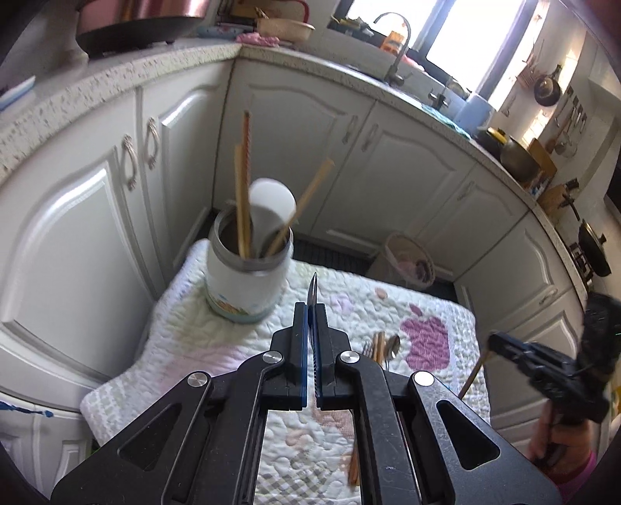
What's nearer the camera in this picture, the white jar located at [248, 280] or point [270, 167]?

The white jar located at [248, 280].

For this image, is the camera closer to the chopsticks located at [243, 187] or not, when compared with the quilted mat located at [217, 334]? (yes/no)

Yes.

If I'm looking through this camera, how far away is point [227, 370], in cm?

Approx. 25.3 centimeters.

